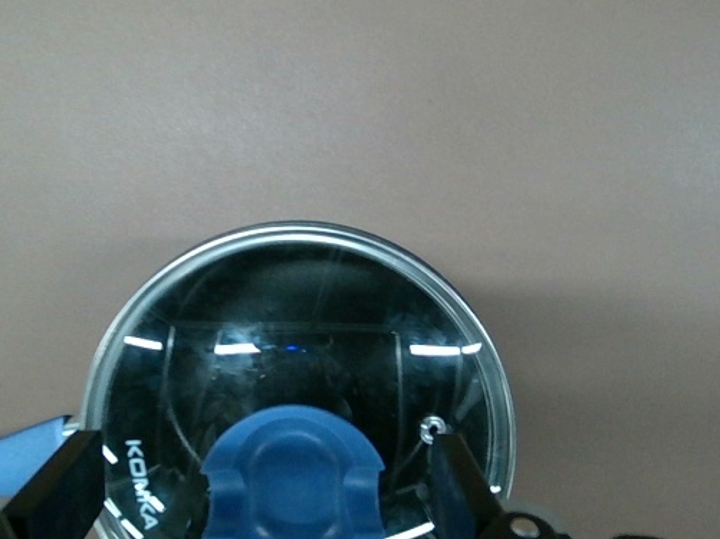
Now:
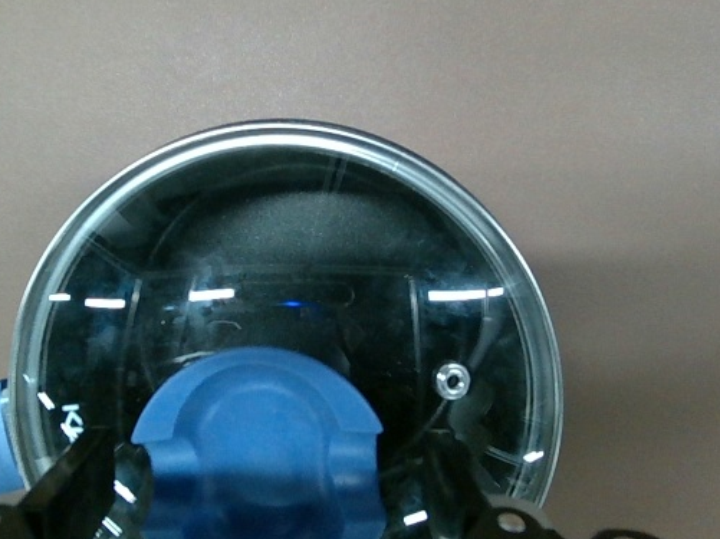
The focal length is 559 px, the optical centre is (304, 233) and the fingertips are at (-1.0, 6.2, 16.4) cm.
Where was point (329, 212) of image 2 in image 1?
[332, 283]
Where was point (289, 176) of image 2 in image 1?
[301, 255]
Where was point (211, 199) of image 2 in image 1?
[237, 269]
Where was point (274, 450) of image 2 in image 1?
[302, 481]
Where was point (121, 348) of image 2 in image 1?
[178, 396]
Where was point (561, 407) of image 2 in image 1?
[513, 448]
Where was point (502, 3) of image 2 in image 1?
[478, 112]
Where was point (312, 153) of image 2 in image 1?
[322, 245]
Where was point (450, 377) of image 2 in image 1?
[431, 427]
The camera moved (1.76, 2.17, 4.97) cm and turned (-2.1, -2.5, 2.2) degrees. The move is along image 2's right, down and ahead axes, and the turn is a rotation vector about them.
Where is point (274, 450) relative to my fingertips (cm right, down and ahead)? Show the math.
Same point in image 1: (302, 481)
Lens distortion: small
With the camera's turn undone = (302, 481) rotated by (2.1, 2.5, -2.2) degrees = (335, 457)
Disparity in x = 335 - 274 = 61 px
Pixels from centre = 335 - 304 = 31 px
Depth = (focal length * move right - pixels from centre * move ahead) / disparity = (559 * 1.76 - 31 * 4.97) / 61 = (983.84 - 154.07) / 61 = 829.77 / 61 = 13.6 cm
Right of the camera = (x - centre x) * depth / focal length = (274 - 304) * 13.6 / 559 = -0.7 cm
Down from the camera = (y - centre y) * depth / focal length = (450 - 233) * 13.6 / 559 = 5.3 cm
From the fingertips = (right, down, depth) - fingertips = (-0.7, 5.3, 13.6) - (-1.0, 6.2, 16.4) = (0.3, -0.9, -2.8) cm
Between the fingers? maybe
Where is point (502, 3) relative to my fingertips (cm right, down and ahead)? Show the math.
Same point in image 1: (478, 112)
Lens distortion: small
With the camera's turn undone = (478, 112) rotated by (2.1, 2.5, -2.2) degrees = (502, 81)
Disparity in y = 81 - 3 = 78 px
Pixels from centre = 81 - 233 = -152 px
Depth = (focal length * move down - pixels from centre * move ahead) / disparity = (559 * 2.17 - (-152) * 4.97) / 78 = (1213.03 - (-755.44)) / 78 = 1968.47 / 78 = 25.2 cm
Right of the camera = (x - centre x) * depth / focal length = (502 - 304) * 25.2 / 559 = 8.9 cm
Down from the camera = (y - centre y) * depth / focal length = (3 - 233) * 25.2 / 559 = -10.4 cm
From the fingertips = (right, down, depth) - fingertips = (8.9, -10.4, 25.2) - (-1.0, 6.2, 16.4) = (9.9, -16.6, 8.8) cm
Between the fingers? no
